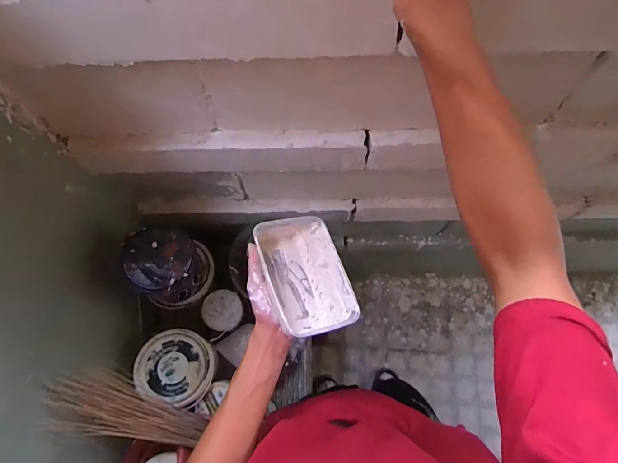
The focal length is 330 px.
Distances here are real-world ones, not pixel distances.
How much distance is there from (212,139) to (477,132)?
0.496m

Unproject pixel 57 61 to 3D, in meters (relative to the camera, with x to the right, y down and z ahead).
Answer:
(-0.333, -0.226, 0.442)

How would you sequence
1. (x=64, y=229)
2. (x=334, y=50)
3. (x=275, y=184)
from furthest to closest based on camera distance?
(x=275, y=184) > (x=64, y=229) > (x=334, y=50)

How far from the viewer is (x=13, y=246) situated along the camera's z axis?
0.507 m

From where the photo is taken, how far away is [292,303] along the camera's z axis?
1.568 ft

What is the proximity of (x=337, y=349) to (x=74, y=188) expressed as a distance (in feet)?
3.922

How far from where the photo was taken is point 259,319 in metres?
0.458

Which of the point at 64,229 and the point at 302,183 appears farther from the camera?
the point at 302,183

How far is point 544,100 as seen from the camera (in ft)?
1.907

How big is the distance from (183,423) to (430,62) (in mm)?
804

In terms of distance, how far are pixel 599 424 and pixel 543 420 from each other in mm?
27

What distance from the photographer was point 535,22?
551mm

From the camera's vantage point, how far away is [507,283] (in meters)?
0.289

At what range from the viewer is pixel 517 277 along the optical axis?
28.4 cm

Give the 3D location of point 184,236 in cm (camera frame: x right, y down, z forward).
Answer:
(-28.4, 1.1, 76.5)

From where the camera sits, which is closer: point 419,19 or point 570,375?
point 570,375

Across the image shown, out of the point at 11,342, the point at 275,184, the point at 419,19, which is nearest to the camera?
the point at 419,19

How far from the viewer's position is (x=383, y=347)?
1505 millimetres

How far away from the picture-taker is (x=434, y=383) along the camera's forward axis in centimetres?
143.0

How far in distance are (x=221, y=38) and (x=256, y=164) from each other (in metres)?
0.269

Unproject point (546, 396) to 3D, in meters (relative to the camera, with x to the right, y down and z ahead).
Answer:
(0.152, 0.106, 0.214)

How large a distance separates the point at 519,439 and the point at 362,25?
425 mm

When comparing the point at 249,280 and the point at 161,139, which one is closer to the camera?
the point at 249,280
